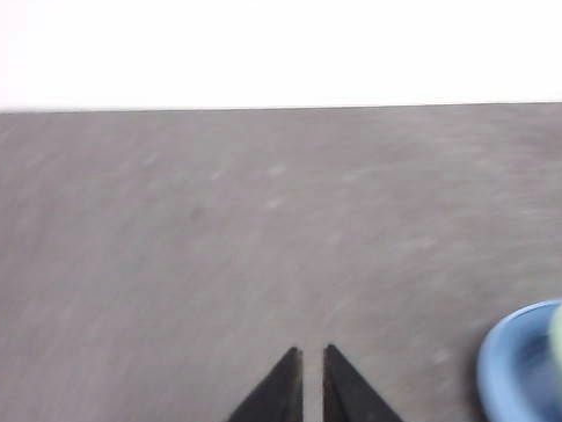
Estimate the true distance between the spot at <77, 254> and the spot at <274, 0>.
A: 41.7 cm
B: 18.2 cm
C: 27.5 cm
A
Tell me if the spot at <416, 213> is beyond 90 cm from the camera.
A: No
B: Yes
A
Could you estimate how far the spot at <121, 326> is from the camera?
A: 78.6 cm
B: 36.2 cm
B
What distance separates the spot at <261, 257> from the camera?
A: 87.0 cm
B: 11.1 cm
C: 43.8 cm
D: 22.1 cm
C
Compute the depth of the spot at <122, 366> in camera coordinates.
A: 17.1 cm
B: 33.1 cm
B
